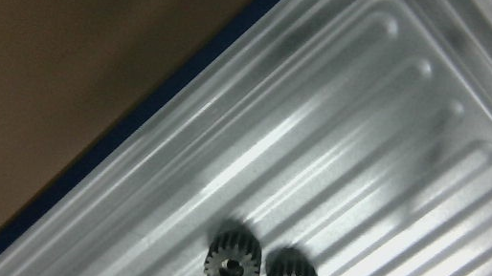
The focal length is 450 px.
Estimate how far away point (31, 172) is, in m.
0.178
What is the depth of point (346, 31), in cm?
16.0
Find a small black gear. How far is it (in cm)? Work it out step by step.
Position in the image: (234, 259)
Opposite edges: (206, 257), (259, 264)
Apparent size = sqrt((259 - 206)^2 + (264 - 257)^2) = 53 px
True size ≈ 2.0 cm
Distance = focal length * true size / apparent size = 450 * 2.0 / 53 = 17.0 cm
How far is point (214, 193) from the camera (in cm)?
17.6
